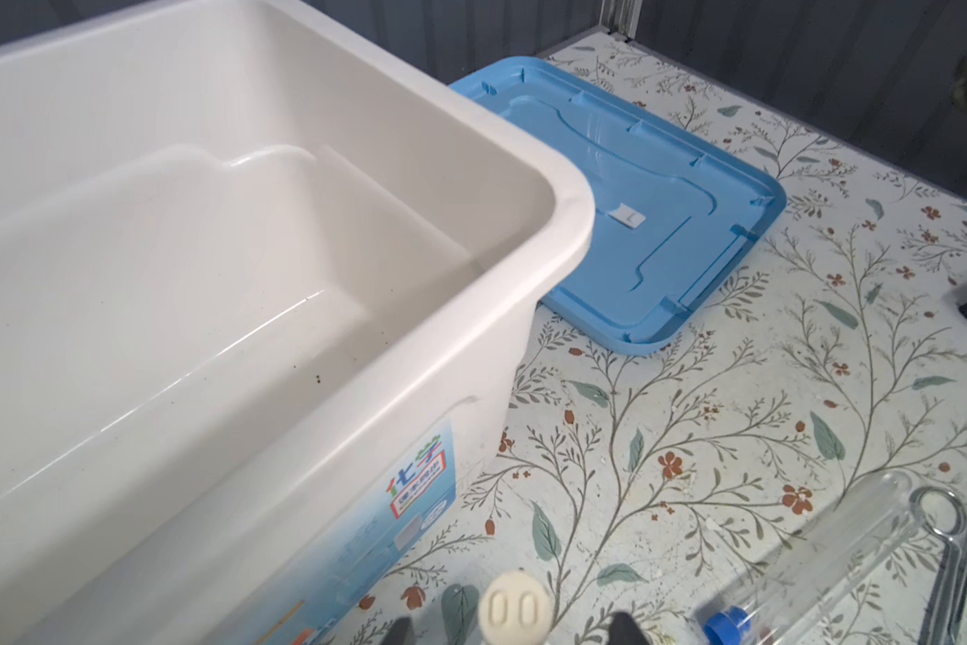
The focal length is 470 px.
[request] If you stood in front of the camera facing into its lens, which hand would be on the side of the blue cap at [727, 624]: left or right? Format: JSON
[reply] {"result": "left"}
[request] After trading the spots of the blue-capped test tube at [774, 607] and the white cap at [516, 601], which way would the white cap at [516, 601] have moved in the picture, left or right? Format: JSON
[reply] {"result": "right"}
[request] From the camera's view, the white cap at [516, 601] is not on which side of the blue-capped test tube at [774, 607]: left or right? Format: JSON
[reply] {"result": "right"}
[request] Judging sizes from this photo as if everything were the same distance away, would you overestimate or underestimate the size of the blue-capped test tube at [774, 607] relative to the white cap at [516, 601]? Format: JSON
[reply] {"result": "underestimate"}
